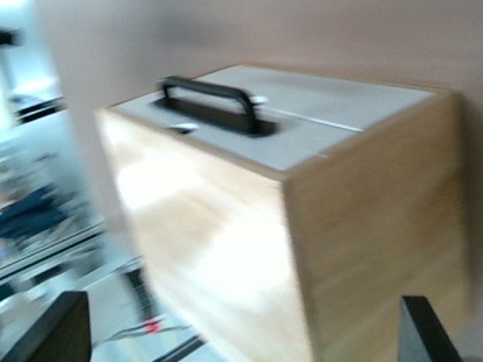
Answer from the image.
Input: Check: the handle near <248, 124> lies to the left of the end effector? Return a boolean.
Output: True
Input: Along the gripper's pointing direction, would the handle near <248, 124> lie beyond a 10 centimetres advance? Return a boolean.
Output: True
